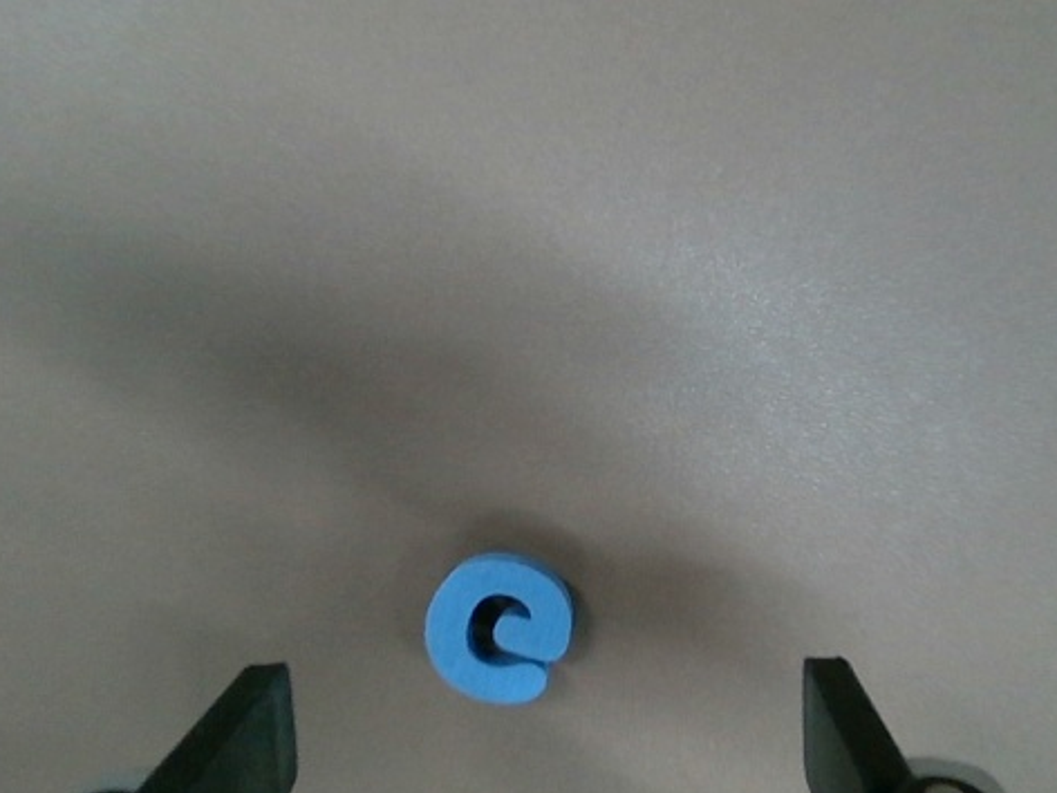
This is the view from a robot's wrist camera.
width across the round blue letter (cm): 3.2
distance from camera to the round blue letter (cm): 19.0
